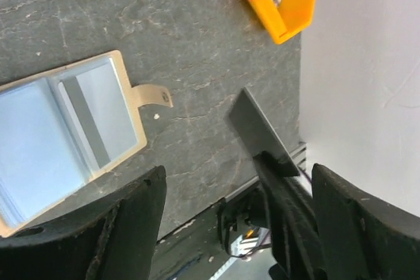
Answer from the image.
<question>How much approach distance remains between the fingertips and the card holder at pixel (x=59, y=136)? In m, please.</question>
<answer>0.077m</answer>
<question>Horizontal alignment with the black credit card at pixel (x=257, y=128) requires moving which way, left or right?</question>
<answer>right</answer>
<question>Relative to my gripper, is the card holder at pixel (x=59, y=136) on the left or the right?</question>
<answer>left</answer>
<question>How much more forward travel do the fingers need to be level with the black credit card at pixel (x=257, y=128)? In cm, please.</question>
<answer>4.6cm</answer>
